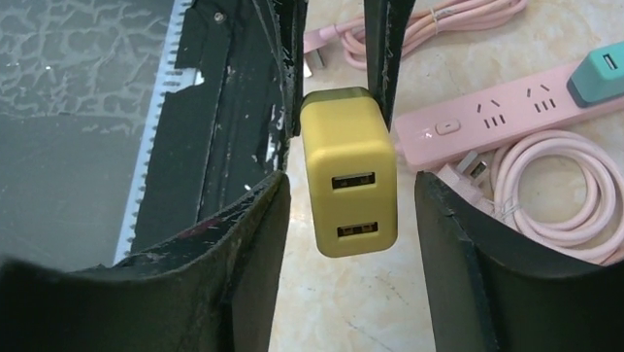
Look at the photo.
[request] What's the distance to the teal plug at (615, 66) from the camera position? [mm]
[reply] 284 millimeters
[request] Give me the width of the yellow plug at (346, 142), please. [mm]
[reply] 25 millimeters
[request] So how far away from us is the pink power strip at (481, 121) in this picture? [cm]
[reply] 32.5 centimeters
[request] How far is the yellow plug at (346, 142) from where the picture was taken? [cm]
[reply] 11.8 centimeters
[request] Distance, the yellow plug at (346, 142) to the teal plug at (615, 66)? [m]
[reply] 0.246 meters
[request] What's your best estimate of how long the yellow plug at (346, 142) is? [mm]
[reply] 54 millimeters
